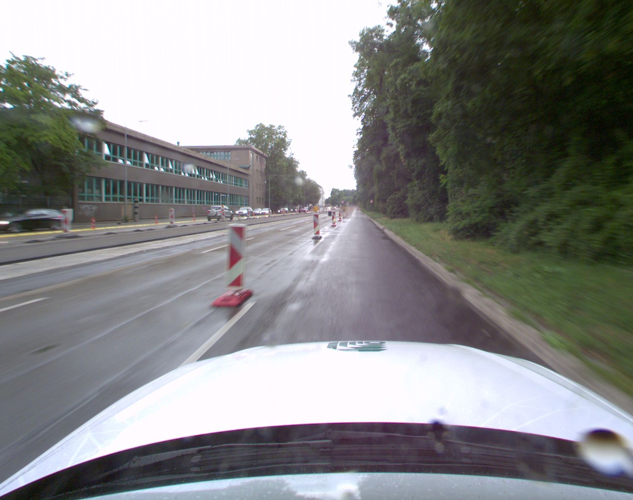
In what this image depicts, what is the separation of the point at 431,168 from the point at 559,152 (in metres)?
11.5

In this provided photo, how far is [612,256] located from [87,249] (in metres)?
15.5

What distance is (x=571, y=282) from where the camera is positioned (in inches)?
215

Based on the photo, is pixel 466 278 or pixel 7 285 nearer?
pixel 466 278

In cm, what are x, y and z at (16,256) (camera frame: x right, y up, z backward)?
(-872, -8, -1155)

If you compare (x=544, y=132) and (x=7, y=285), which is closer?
(x=7, y=285)

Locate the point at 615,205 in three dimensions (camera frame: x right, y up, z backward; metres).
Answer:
(6.92, 1.00, -7.47)

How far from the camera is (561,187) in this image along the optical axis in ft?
27.9

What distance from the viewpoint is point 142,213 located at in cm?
4618

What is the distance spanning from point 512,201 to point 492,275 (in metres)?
7.87

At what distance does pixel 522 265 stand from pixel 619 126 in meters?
5.83

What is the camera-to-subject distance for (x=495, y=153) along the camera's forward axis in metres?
12.5

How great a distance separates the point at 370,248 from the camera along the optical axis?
13.3 metres

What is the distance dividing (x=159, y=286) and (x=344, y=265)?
4327mm

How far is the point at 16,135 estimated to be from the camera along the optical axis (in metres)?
26.0

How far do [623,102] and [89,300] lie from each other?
1369 cm

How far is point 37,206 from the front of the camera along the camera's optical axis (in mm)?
33892

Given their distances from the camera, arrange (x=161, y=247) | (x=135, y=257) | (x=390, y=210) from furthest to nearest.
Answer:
(x=390, y=210)
(x=161, y=247)
(x=135, y=257)

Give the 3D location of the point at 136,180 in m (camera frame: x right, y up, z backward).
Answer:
(-21.35, 8.47, -44.56)

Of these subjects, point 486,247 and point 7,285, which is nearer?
point 7,285

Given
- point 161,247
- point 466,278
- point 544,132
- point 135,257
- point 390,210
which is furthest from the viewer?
point 390,210

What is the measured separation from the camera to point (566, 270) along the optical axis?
5.95m

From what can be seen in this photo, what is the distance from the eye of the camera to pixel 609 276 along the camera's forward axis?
5.54 metres
